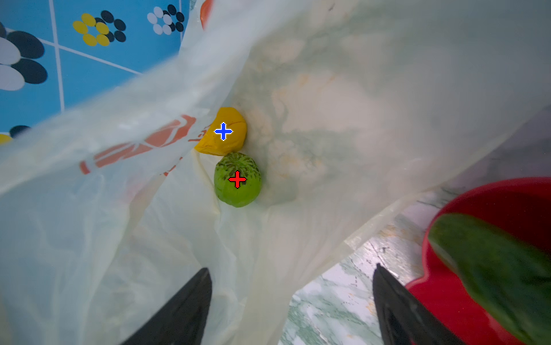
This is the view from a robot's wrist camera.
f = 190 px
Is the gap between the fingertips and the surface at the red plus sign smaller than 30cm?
Yes

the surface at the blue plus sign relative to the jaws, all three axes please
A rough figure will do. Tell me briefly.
About 9cm left, 1cm up and 20cm forward.

